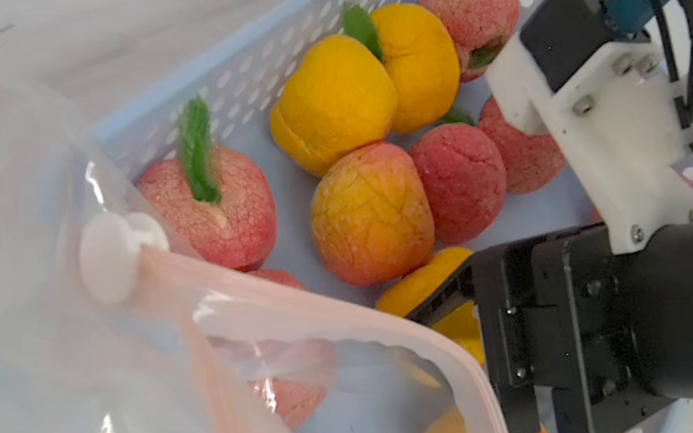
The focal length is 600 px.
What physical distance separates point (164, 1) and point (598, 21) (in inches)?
9.87

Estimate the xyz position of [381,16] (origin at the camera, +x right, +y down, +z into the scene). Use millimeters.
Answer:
(17, -97, 346)

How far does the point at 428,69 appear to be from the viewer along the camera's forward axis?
33.9 cm

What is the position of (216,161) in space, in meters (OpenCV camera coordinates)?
(-0.055, -0.020, 0.257)

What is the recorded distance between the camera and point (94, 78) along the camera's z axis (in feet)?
1.073

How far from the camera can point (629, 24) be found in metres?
0.213

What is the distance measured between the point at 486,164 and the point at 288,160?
105mm

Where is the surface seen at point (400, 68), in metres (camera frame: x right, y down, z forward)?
(0.027, -0.069, 0.334)

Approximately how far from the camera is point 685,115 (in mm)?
220

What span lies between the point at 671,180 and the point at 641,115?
2.3 cm

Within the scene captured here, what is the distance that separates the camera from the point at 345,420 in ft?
0.929

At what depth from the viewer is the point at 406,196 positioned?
28.7 cm

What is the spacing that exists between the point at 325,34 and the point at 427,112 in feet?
0.222

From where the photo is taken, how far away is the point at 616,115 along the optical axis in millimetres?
220

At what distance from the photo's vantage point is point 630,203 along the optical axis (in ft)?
0.681

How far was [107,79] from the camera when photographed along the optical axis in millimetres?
329
